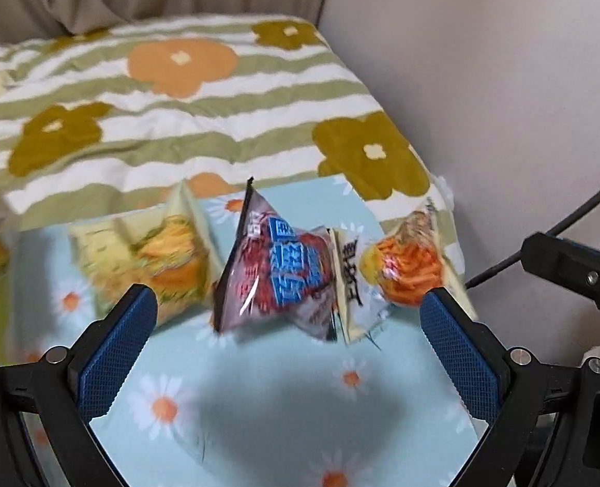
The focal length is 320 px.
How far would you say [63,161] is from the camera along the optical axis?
0.470 m

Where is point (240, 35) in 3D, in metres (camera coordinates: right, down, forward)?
(-0.181, -0.627, 0.809)

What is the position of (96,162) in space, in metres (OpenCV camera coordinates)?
(-0.379, -0.139, 0.494)

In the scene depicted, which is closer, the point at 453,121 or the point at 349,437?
the point at 349,437

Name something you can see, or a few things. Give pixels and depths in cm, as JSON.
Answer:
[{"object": "yellow bag", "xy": [156, 260], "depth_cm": 22.3}, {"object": "striped flowered quilt", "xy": [187, 105], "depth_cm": 62.5}, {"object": "white wall", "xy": [523, 37], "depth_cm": 42.8}, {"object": "light blue daisy cloth", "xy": [270, 425], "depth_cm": 22.8}]

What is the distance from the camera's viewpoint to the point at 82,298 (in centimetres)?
23.9

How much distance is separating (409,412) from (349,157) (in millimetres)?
505

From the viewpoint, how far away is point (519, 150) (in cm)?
54.7

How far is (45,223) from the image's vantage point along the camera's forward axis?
41.4 cm

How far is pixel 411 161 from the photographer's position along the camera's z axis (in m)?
0.660

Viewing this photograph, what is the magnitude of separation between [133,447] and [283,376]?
142 millimetres

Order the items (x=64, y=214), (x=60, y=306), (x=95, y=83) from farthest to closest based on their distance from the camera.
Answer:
(x=95, y=83), (x=64, y=214), (x=60, y=306)

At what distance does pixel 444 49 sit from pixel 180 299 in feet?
2.623

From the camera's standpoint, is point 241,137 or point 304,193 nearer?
point 304,193

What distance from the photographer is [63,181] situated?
0.455 m

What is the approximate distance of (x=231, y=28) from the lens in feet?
2.740

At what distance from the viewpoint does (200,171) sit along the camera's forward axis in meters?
0.555

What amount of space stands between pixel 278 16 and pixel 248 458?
123.4cm
